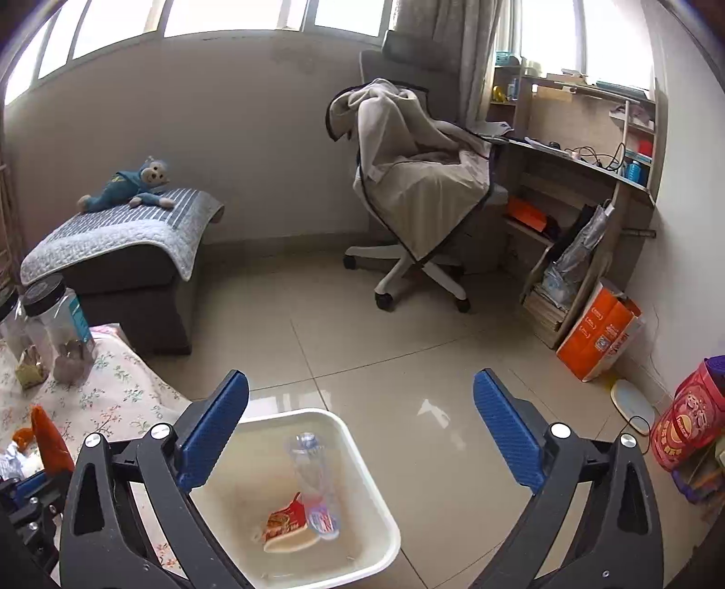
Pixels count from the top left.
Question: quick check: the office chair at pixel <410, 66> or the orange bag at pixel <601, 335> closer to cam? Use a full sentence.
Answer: In the depth comparison of the office chair at pixel <410, 66> and the orange bag at pixel <601, 335>, the closer one is the orange bag.

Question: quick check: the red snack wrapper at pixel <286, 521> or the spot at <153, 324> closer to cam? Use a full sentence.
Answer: In the depth comparison of the red snack wrapper at pixel <286, 521> and the spot at <153, 324>, the closer one is the red snack wrapper at pixel <286, 521>.

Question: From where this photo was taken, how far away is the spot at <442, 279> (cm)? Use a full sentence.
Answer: The distance between the lens and the spot at <442, 279> is 106.2 centimeters.

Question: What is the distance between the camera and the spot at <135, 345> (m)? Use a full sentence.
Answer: Relative to the camera, the spot at <135, 345> sits at a depth of 0.578 meters.

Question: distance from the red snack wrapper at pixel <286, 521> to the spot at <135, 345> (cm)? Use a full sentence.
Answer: The distance separating the red snack wrapper at pixel <286, 521> and the spot at <135, 345> is roughly 61.3 centimeters.

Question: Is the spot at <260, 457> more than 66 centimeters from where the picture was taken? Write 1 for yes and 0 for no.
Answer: 0

